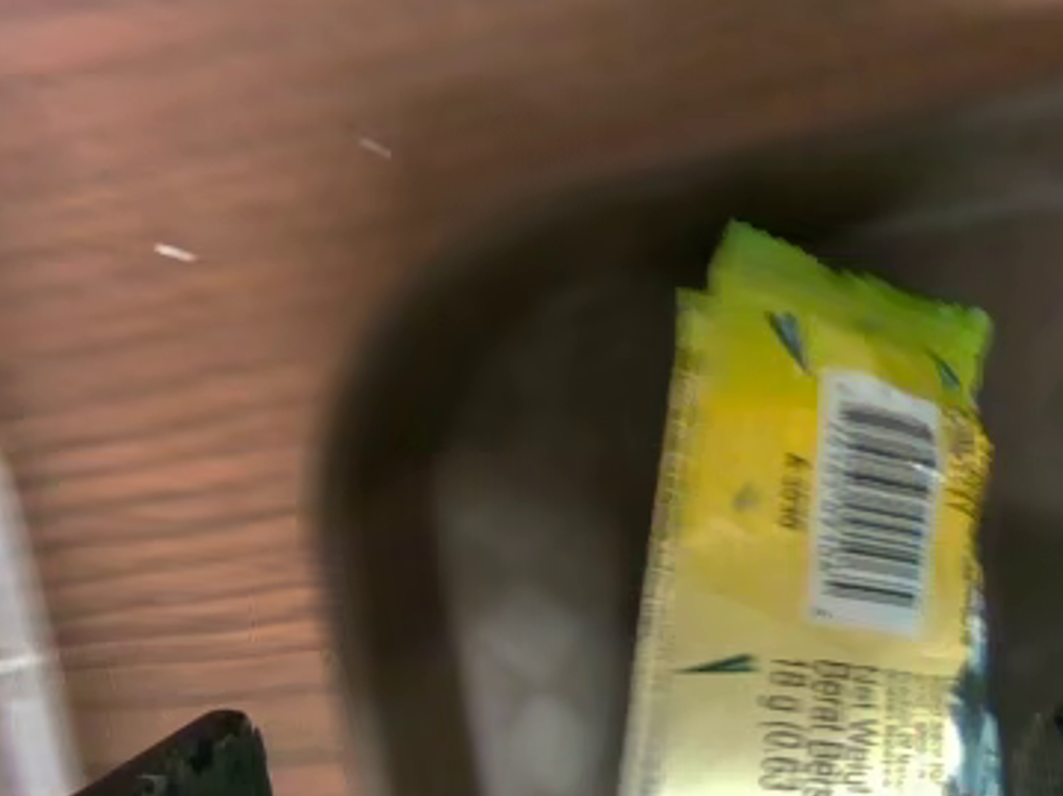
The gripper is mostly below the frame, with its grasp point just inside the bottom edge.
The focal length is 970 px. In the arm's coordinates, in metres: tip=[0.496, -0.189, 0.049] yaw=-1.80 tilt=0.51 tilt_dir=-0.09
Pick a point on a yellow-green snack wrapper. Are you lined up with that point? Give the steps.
Yellow-green snack wrapper: pixel (809, 770)
Going straight down, the gripper lands at: (641, 701)
Error right in the image ~ 0.020 m
Error up in the image ~ -0.008 m
Image right, in the arm's axes = (cos(yaw), sin(yaw)) = (cos(-1.80), sin(-1.80)) = (-0.227, -0.974)
Image up, in the arm's axes = (-sin(yaw), cos(yaw)) = (0.974, -0.227)
Move = error right * image right + error up * image up = 0.020 * (-0.227, -0.974) + (-0.008) * (0.974, -0.227) = (-0.012, -0.018) m
Goal = tip + move = (0.496, -0.189) + (-0.012, -0.018) = (0.484, -0.207) m
Length of the move = sqrt((-0.012)**2 + (-0.018)**2) = 0.022 m
Lined up (within 0.02 m)? 0.022 >= 0.02, so no
